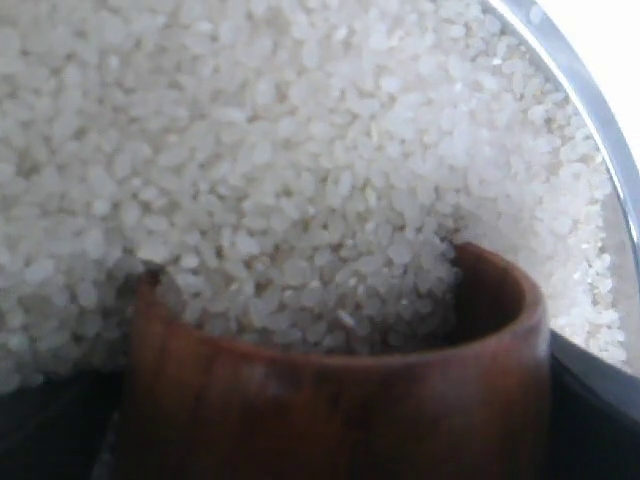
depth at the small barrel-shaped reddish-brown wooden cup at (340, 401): 6.5 cm
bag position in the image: not visible
